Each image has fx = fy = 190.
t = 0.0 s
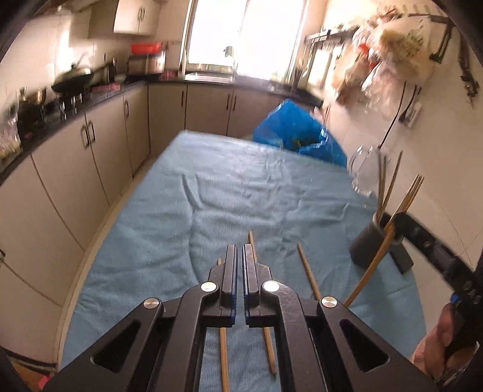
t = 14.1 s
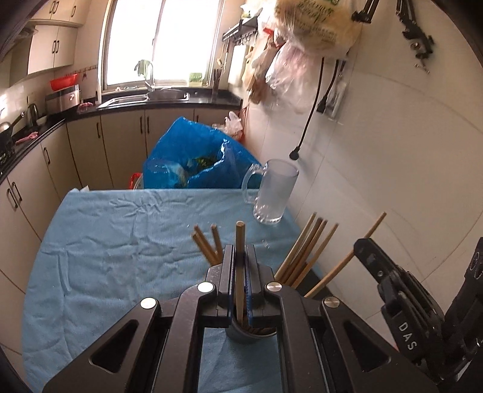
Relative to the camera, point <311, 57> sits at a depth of 42.9 centimeters.
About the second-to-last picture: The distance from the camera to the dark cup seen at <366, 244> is 28.7 centimeters.
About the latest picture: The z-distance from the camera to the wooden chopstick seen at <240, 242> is 12.1 centimeters.
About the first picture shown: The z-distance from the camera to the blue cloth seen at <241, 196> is 39.6 centimeters.
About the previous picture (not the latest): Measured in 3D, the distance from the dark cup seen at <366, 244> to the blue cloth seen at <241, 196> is 27.8 centimeters.
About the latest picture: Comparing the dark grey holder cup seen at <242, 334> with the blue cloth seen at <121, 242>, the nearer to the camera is the dark grey holder cup.
